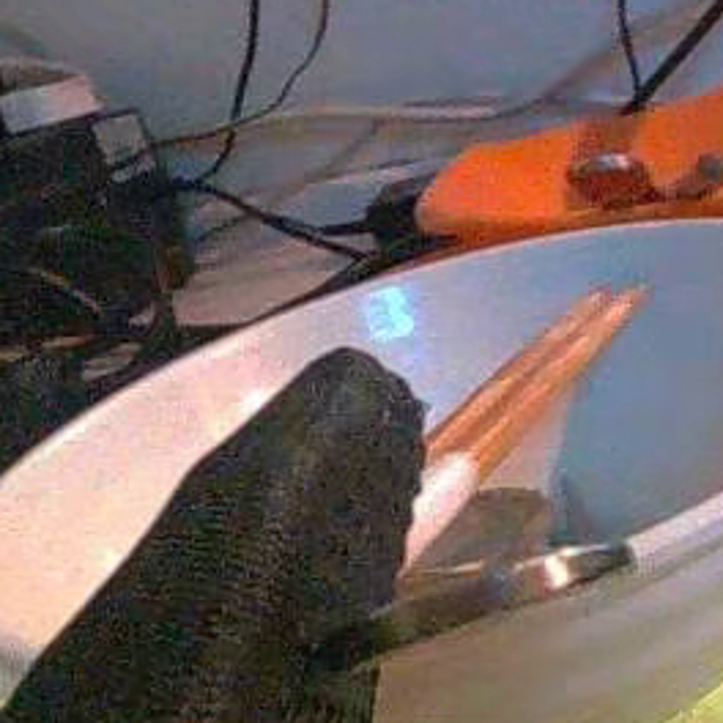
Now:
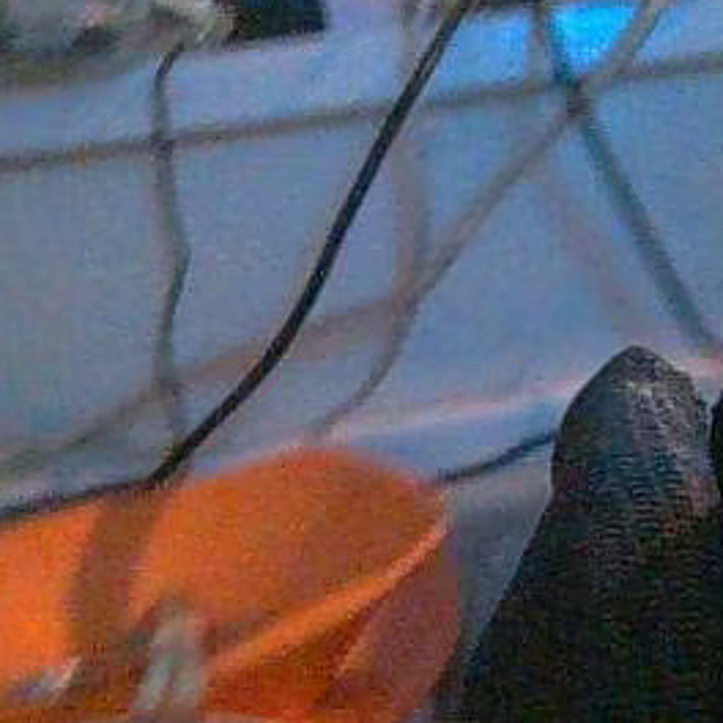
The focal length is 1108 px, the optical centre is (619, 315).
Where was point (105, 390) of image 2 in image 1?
[571, 49]
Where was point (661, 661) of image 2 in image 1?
on the gripper
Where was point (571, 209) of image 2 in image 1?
out of view
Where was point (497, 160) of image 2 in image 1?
out of view
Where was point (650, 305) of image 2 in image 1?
out of view
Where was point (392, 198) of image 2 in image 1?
out of view
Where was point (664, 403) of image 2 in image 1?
on the gripper
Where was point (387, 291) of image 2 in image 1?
out of view
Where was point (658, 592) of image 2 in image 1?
on the gripper
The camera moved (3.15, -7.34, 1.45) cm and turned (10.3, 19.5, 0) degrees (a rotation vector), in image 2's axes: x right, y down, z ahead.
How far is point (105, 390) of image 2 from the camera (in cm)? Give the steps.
Match in image 1: (571, 49)
Lens distortion: small
With the camera's turn undone = (571, 49) rotated by (-10.3, -19.5, 0) degrees = (178, 243)
Shift in y = 243 − 390 = -147 px
Pixels from centre = 243 − 315 = -72 px
Depth = (focal length × move down − pixels from centre × move ahead) / shift = (1108 × (-7.34) − (-72) × 1.45) / (-147) = (-8132.72 − (-104.4)) / (-147) = -8028.32 / (-147) = 54.6 cm
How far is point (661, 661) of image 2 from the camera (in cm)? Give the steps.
Match in image 1: it moves with the camera, so can't triangulate
Estimated depth ≈ 6.2 cm
